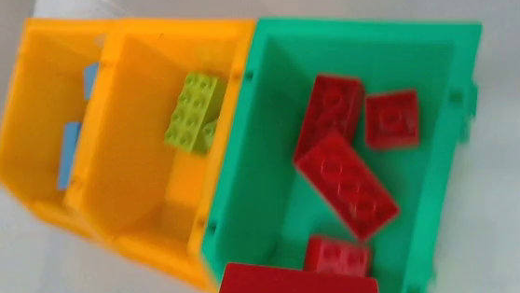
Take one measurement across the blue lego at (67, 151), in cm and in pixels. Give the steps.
Physical size ≈ 6.5 cm
Edge pixels: (59, 189), (74, 122)
Size in pixels = √((74 - 59)² + (189 - 122)²) = 69 px
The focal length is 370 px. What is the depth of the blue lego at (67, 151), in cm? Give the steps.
Depth = focal length · physical size / size in pixels = 370 · 6.5 / 69 = 34.9 cm
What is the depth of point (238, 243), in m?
0.225
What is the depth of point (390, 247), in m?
0.239
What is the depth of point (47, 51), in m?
0.323
